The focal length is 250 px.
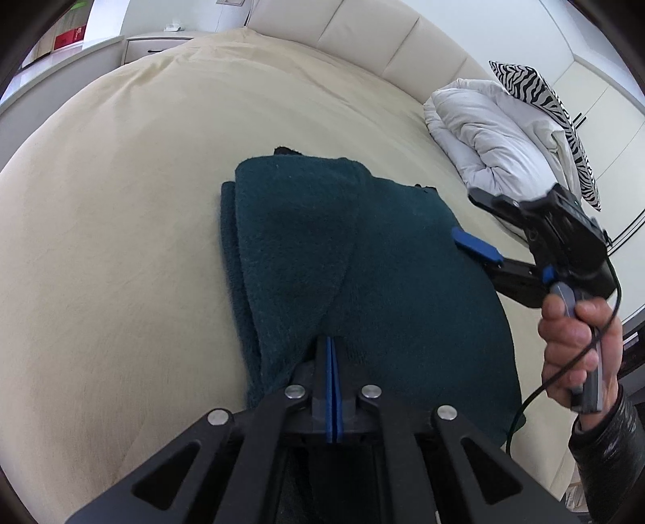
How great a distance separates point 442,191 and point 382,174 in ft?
0.509

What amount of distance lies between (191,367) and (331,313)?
69mm

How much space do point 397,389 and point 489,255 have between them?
12.9cm

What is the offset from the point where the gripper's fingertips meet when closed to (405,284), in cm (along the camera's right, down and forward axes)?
(4.7, -3.2, 0.5)

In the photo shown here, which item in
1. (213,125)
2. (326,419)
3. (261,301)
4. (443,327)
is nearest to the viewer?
(326,419)

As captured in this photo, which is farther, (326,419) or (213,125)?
(213,125)

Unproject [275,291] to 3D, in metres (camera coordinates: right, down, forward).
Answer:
(-0.021, 0.005, 0.109)

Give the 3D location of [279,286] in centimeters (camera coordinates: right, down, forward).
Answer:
(-2.0, 0.4, 11.0)

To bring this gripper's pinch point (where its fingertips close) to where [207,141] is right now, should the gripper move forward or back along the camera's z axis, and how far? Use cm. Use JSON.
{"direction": "forward", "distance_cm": 3.2}

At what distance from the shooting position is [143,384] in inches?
2.94

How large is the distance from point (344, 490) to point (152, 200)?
182mm

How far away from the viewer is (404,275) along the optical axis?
5.42 inches

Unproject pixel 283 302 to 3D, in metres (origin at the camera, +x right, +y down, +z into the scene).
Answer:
(-0.018, 0.011, 0.108)

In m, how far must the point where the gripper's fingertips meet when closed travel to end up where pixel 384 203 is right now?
0.098

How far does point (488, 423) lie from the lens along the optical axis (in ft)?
0.376

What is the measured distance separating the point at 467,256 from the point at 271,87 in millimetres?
357

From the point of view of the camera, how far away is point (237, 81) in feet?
0.842

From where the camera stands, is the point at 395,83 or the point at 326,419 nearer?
the point at 326,419

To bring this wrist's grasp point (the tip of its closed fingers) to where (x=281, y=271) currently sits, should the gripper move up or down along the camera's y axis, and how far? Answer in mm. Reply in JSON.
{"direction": "up", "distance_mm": 38}

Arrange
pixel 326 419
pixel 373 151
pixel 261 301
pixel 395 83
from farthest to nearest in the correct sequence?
pixel 395 83, pixel 373 151, pixel 261 301, pixel 326 419

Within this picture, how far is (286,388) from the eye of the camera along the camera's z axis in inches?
3.07

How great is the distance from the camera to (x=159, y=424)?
0.229 ft

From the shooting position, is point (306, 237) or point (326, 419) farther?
point (306, 237)

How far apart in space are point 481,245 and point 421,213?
0.185 feet

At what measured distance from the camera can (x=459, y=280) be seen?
0.148m

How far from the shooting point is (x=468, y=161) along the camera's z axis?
1.807 ft

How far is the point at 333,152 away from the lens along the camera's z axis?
24.1 centimetres
